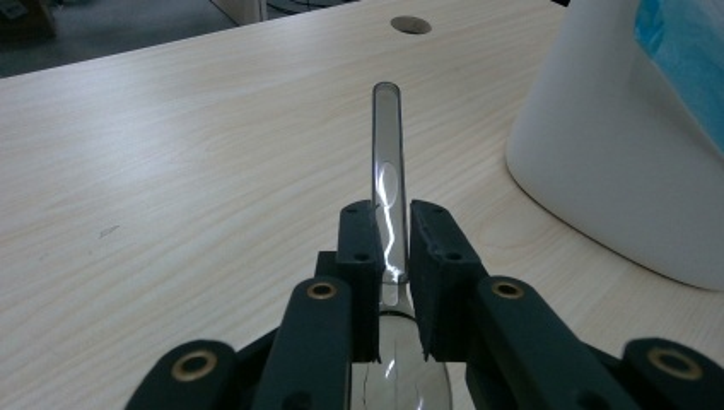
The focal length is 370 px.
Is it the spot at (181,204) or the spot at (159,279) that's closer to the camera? The spot at (159,279)
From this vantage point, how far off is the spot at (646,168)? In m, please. 0.197m
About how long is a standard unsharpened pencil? A standard unsharpened pencil is about 19 centimetres long.
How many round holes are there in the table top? There is one round hole in the table top.
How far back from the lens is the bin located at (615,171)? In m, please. 0.209m
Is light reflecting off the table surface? Yes, there is a soft, pale patch of reflected light on the left side of the table.
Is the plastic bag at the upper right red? No, it's blue.
